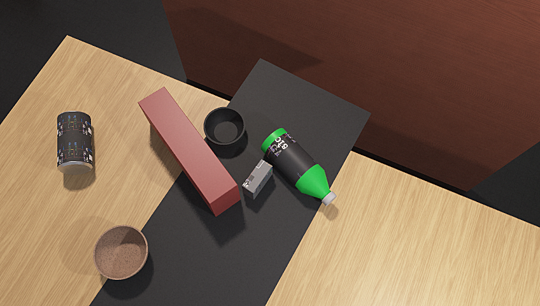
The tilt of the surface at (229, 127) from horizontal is 0 deg.
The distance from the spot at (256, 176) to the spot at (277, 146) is 0.074 metres.
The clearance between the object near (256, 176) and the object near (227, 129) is 0.069 metres.
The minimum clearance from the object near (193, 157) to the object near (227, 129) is 0.017 metres.
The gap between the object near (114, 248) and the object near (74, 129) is 0.144 metres.
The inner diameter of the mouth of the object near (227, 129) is 0.082 metres.
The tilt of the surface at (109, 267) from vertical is 35 deg.
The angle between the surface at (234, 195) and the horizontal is 90 deg.
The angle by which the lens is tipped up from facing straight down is 22 deg.
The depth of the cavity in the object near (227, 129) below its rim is 0.033 metres.
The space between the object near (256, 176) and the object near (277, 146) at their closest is 0.011 metres.
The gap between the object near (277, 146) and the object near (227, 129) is 0.049 metres.
